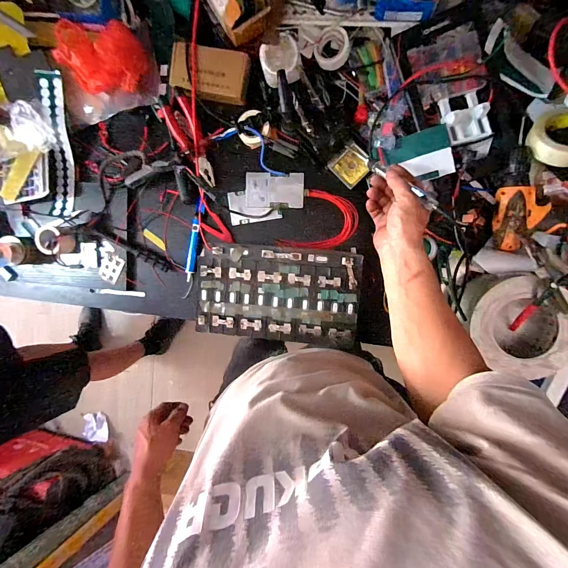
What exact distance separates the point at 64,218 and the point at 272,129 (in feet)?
1.643

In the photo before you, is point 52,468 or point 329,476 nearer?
point 329,476

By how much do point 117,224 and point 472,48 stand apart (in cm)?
78.0

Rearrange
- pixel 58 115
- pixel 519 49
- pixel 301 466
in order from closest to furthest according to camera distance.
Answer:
1. pixel 301 466
2. pixel 519 49
3. pixel 58 115

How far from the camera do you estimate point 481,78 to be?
57.7 cm

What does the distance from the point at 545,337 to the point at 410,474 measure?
0.511 metres

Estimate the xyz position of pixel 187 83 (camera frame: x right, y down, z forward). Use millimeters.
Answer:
(-192, -398, 623)

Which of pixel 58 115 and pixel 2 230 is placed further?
pixel 2 230

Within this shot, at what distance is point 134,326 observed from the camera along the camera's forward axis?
1640 mm

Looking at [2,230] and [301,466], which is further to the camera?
[2,230]

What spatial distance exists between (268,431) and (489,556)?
201mm

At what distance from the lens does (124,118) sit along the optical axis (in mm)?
664

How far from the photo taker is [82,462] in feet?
4.968

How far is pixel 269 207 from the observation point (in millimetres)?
661

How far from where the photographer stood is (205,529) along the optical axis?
0.252 meters

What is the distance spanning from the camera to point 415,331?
0.424 metres

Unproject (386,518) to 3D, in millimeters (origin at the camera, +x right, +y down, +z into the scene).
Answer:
(69, 158, 211)

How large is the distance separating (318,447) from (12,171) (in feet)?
2.716

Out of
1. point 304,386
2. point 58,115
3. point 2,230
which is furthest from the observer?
point 2,230

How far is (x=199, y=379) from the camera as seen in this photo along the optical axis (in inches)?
62.96

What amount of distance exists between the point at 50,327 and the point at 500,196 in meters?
1.808

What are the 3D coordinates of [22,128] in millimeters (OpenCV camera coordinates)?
(-530, -316, 635)

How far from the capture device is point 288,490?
0.274 meters
